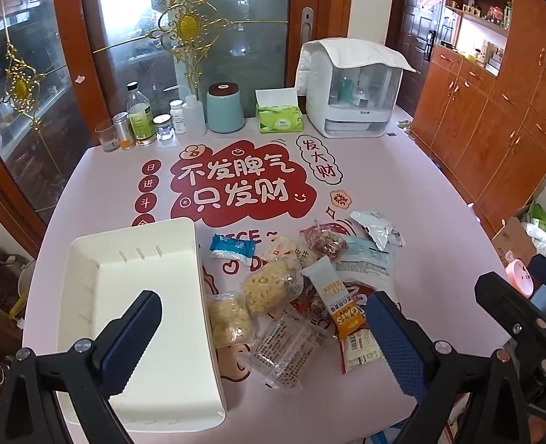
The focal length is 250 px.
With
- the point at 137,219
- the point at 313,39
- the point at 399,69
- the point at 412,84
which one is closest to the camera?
the point at 137,219

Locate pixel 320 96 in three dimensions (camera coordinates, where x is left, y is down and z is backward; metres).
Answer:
(-0.135, -0.351, -0.628)

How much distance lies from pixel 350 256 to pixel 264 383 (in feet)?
0.817

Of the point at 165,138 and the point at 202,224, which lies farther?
the point at 165,138

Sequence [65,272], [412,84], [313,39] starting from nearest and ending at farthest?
[65,272] < [313,39] < [412,84]

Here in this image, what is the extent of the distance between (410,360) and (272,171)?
1.834 feet

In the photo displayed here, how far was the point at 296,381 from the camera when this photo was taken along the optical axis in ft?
0.932

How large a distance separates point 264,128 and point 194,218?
0.357 metres

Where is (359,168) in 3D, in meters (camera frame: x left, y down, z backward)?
(-0.231, -0.143, -0.627)

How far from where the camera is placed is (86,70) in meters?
0.478

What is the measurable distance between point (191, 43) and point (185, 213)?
500mm

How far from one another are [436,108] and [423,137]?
0.337 meters

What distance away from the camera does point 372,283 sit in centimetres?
37.6

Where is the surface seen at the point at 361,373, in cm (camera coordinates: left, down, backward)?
(-14.0, 23.3, -31.8)

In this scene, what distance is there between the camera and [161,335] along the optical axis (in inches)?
13.33

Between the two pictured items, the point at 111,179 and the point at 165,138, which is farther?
the point at 165,138

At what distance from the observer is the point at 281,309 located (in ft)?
1.179

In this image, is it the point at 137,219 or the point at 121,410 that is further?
the point at 137,219

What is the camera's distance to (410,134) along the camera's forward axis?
6.864ft

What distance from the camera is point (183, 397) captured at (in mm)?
281

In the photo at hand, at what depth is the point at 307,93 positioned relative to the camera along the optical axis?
70.3 centimetres

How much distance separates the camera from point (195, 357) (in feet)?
1.062

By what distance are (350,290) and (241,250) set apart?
20.5cm
